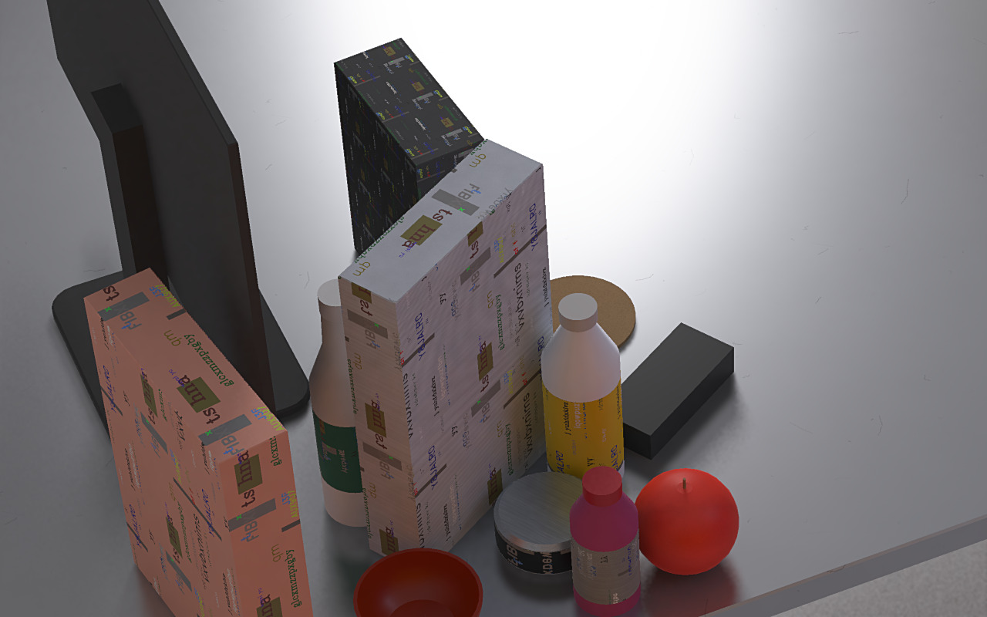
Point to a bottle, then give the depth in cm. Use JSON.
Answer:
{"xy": [604, 545], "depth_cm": 257.8}

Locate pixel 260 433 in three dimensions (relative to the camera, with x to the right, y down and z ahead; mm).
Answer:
(-164, 87, 2390)

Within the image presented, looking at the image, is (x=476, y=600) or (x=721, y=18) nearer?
(x=476, y=600)

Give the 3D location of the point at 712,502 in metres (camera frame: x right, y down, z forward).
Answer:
(0.169, 0.149, 2.620)

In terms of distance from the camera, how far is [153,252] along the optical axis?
108.09 inches

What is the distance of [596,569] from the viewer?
2599mm

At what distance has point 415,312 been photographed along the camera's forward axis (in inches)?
98.24

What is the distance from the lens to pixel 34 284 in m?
2.94

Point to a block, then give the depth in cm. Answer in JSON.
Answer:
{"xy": [672, 387], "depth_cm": 276.9}

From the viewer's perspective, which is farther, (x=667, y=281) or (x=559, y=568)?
(x=667, y=281)

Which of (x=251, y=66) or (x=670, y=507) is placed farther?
(x=251, y=66)

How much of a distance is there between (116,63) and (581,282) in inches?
18.12

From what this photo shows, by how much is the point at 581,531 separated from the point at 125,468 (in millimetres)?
351

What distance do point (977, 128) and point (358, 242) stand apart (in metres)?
0.56

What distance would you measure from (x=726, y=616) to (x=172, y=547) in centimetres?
43.2

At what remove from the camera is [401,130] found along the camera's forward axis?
2.74 m

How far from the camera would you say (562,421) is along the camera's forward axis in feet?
8.77

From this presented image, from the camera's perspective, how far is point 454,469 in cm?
264.5

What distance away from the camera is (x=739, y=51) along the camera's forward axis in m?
3.11
